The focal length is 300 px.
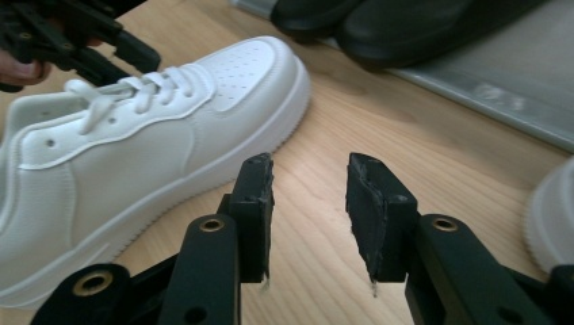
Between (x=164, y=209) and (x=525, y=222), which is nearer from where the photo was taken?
(x=525, y=222)

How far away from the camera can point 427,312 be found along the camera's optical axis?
2.58 inches

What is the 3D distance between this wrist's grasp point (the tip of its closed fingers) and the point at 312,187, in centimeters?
10.1

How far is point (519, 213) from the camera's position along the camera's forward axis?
0.169 metres

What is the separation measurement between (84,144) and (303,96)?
15.2 cm

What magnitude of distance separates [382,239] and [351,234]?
0.113 metres

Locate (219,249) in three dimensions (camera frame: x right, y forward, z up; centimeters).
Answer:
(-1.4, 6.2, -1.8)

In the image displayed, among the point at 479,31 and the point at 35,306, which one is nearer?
the point at 35,306

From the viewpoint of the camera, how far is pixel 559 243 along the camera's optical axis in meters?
0.132

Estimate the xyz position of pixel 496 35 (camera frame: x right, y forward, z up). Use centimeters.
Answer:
(17.6, 24.4, 10.6)

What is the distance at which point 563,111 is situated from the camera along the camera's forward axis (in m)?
0.192

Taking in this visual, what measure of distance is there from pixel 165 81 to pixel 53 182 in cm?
8.9

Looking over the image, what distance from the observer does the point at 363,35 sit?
0.235 metres

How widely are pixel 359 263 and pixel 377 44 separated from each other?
0.163 metres

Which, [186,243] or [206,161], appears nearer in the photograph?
[186,243]

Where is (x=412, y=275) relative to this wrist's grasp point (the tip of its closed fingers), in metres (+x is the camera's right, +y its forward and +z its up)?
(0.024, -0.037, -0.023)

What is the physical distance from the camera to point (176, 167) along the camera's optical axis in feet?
0.642

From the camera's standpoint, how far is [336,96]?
0.841ft

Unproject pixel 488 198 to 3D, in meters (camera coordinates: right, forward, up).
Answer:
(0.123, 0.178, -0.022)

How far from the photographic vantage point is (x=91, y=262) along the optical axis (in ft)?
0.660

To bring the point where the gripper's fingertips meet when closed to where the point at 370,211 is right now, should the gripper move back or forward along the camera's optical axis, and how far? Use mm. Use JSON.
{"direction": "back", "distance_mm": 30}

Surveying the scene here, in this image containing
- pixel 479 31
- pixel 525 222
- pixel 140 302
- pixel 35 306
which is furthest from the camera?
pixel 479 31

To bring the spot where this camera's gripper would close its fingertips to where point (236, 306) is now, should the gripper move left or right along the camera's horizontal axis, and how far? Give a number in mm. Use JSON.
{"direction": "left", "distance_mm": 17}

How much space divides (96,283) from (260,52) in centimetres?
19.5

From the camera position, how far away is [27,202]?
0.508 ft

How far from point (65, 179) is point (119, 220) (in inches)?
1.92

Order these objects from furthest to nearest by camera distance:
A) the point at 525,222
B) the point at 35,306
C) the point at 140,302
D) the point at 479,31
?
the point at 479,31, the point at 35,306, the point at 525,222, the point at 140,302
